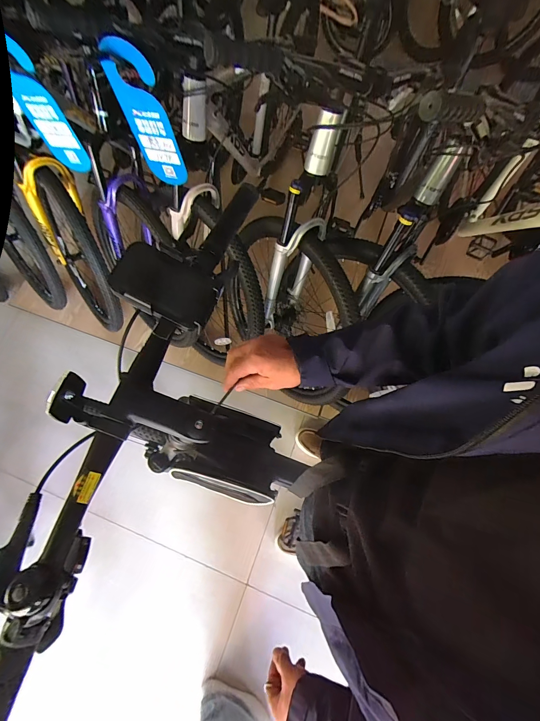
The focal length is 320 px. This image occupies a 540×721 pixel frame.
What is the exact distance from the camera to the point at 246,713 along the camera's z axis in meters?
0.991

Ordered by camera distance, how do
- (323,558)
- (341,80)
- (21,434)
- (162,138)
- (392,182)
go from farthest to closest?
(21,434) → (392,182) → (162,138) → (341,80) → (323,558)

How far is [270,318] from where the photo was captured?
43.03 inches

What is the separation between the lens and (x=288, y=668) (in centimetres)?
50.0

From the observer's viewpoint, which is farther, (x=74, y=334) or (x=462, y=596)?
(x=74, y=334)

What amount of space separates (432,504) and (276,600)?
120.8 centimetres

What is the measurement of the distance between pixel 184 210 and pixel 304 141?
0.795 m

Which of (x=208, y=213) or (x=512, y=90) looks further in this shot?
(x=512, y=90)

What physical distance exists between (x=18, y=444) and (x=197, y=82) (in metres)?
1.546

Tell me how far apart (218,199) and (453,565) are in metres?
0.968

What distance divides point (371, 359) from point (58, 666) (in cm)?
168.3

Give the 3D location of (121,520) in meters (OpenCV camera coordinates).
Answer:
(-0.597, 0.645, 1.290)

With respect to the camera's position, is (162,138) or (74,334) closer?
(162,138)

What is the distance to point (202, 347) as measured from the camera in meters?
1.375

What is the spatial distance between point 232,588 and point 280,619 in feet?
0.667

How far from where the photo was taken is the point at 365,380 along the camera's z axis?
1.477 feet

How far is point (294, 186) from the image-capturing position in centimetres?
76.1

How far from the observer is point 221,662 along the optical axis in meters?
1.155

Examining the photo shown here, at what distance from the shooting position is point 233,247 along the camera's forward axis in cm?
91.1

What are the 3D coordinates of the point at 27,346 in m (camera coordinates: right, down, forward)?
(-1.051, -0.063, 1.390)

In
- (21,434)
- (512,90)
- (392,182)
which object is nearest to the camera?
(392,182)

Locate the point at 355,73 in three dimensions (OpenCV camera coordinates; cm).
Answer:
(14.9, -49.8, 55.7)

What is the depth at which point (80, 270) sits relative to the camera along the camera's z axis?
136.3 cm
